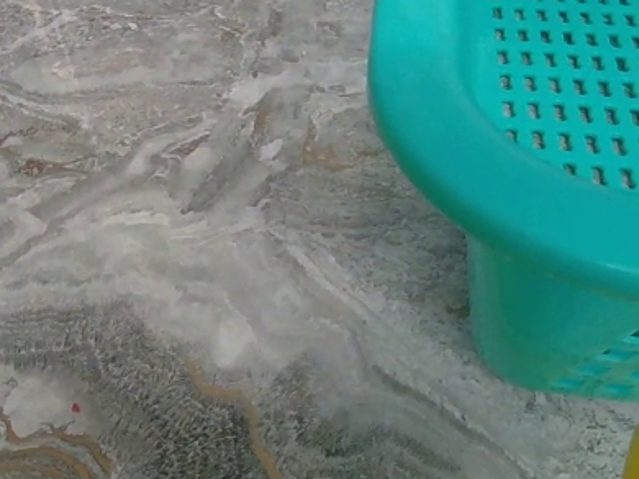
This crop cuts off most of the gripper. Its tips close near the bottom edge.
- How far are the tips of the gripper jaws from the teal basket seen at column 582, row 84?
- 7.9 in.
